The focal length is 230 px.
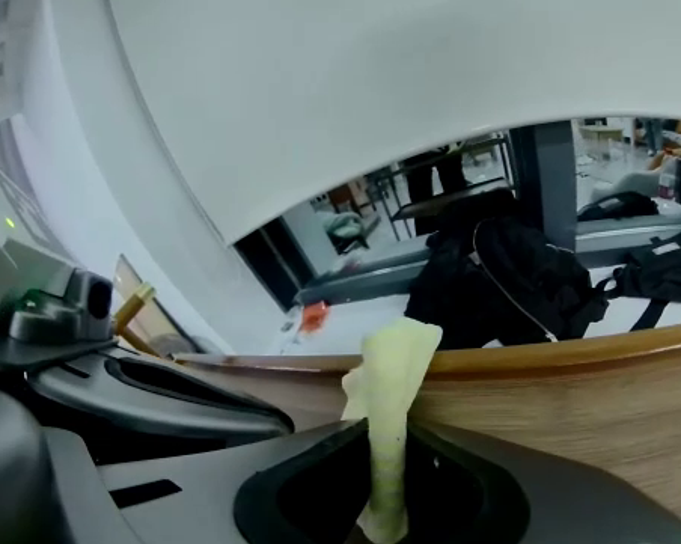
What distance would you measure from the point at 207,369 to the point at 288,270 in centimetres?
71.6

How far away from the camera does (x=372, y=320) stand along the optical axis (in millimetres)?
637

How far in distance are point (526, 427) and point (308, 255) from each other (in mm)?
1040

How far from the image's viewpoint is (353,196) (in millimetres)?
3522

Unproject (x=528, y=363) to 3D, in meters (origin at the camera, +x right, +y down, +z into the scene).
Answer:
(0.081, 0.038, 0.074)

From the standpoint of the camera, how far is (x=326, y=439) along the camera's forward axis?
0.072m

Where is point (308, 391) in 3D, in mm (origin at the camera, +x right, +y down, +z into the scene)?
(-25, 81, 147)

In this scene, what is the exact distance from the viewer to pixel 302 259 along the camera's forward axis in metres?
1.027

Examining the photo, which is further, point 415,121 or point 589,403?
point 415,121

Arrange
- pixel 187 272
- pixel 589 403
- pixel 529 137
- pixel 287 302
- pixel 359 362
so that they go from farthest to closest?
pixel 287 302 → pixel 187 272 → pixel 529 137 → pixel 359 362 → pixel 589 403

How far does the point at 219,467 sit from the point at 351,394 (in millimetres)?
87

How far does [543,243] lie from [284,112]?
0.571 m

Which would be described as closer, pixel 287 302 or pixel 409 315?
pixel 409 315

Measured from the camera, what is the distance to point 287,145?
0.478 m

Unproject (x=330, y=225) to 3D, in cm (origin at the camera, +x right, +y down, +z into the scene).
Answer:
(-6.2, -28.6, 142.8)

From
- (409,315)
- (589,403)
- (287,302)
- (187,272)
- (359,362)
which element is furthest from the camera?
(287,302)

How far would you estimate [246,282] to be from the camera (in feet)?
2.660

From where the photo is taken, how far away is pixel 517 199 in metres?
0.528

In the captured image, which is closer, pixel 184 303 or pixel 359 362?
pixel 359 362

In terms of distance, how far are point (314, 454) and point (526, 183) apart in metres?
0.629

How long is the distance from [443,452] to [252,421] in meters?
0.075

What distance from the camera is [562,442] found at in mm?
46

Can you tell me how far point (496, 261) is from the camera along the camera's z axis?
0.382 metres
